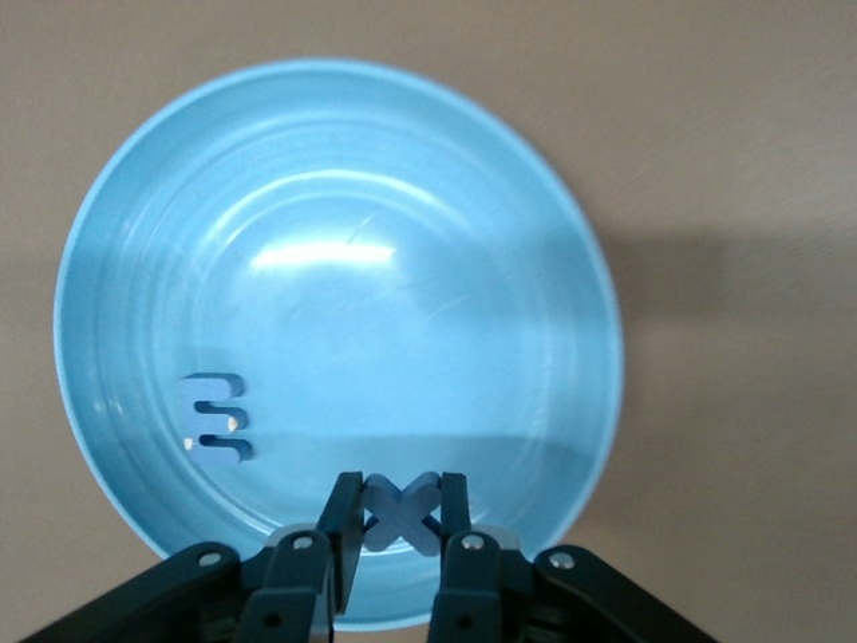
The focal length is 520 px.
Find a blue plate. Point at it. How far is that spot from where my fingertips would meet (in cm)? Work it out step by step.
Where the fingertips would meet: at (400, 523), depth ≈ 16.4 cm
Blue plate: at (326, 235), depth ≈ 19.0 cm
Ahead = object depth − fingertip depth = 19.0 − 16.4 = 2.6 cm
Right of the fingertips ≈ -2.9 cm
Down from the fingertips ≈ -9.6 cm
Straight-line distance = √(ahead² + right² + down²) = √(2.6² + (-2.9)² + (-9.6)²) = 10.4 cm
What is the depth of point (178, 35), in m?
0.190
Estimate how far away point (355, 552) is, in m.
0.146
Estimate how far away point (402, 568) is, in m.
0.199
